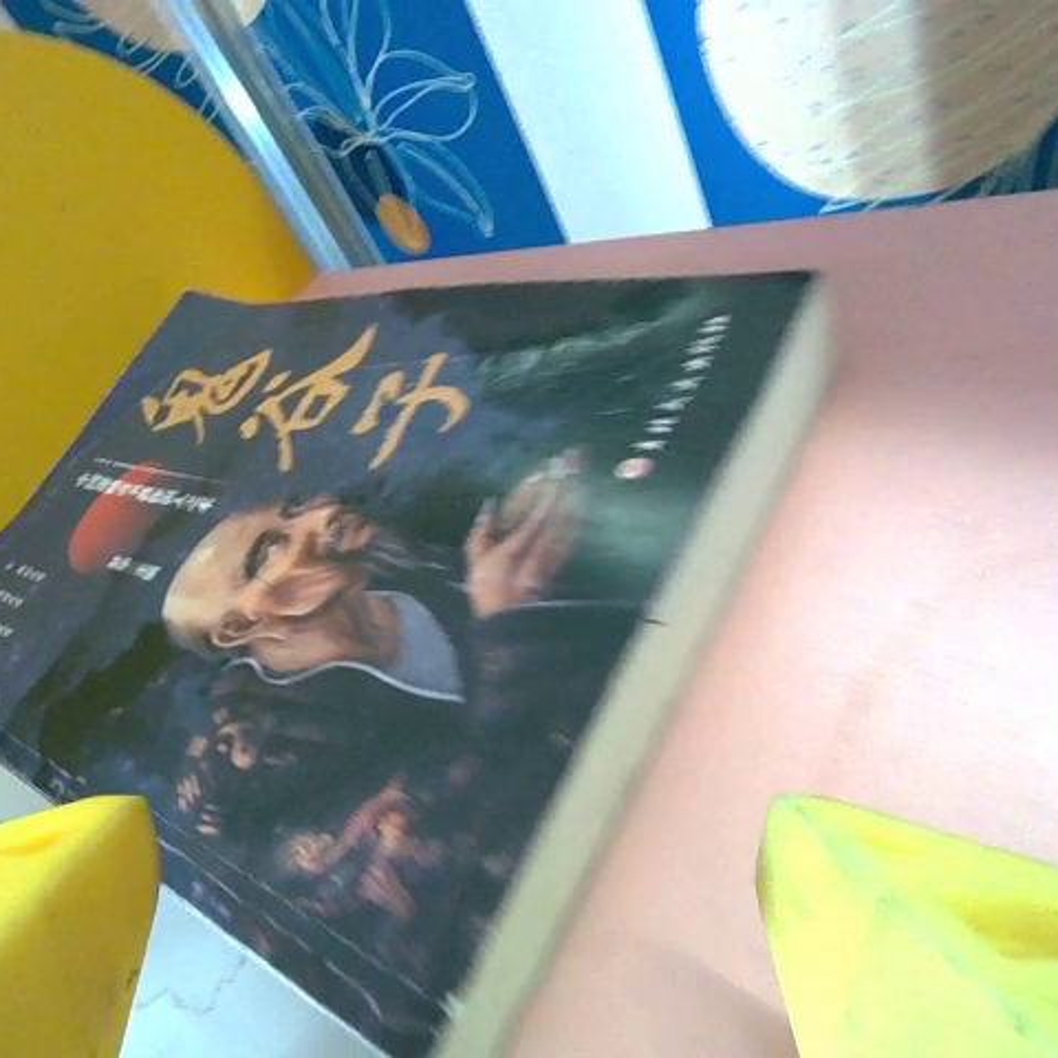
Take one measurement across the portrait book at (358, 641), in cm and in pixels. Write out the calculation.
Physical span ≈ 14.7 cm
Opposite edges: (171, 889), (632, 281)
Span in the image = √((632 − 171)² + (889 − 281)²) = 763 px
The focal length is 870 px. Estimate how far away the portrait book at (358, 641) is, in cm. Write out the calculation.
Depth = focal length × physical span / span in the image = 870 × 14.7 / 763 = 16.8 cm
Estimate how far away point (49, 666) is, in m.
0.20
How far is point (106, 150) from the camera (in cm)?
26.6
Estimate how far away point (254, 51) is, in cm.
68.9
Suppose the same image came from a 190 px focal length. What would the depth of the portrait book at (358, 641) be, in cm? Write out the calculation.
Depth = focal length × physical span / span in the image = 190 × 14.7 / 763 = 3.7 cm
